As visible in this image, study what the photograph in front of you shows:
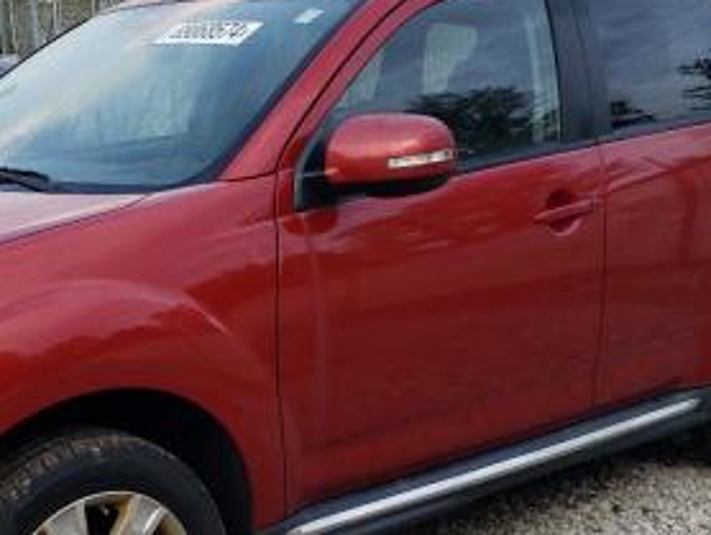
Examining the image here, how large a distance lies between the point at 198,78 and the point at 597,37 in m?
1.25

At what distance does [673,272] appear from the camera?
406 cm

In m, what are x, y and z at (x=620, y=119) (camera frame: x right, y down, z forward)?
(0.77, -0.43, 3.95)

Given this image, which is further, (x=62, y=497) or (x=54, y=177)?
(x=54, y=177)

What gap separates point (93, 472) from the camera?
2624mm

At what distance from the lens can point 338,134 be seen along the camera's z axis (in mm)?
3074

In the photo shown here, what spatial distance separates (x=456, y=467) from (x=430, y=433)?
0.16m

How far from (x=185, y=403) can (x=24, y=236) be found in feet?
1.69

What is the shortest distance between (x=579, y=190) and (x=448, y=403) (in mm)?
741

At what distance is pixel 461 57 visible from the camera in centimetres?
361

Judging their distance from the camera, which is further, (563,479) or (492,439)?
(563,479)

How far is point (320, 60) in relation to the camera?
10.7 feet

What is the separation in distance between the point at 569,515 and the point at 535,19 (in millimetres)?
1597

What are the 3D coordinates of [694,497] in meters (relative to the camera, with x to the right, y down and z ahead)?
(1.13, 0.78, 4.46)

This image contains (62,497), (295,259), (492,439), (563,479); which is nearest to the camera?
(62,497)

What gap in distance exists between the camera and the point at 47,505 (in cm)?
256

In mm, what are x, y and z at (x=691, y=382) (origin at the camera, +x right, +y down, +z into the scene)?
(1072, 374, 4279)

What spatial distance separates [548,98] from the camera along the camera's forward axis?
3.78m

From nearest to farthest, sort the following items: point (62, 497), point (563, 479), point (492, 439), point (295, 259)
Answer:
point (62, 497) → point (295, 259) → point (492, 439) → point (563, 479)

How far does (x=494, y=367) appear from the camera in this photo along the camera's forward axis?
11.7ft

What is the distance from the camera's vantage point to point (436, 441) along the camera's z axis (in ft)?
11.4

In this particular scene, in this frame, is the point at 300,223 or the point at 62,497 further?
the point at 300,223

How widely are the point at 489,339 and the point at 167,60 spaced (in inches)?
46.1
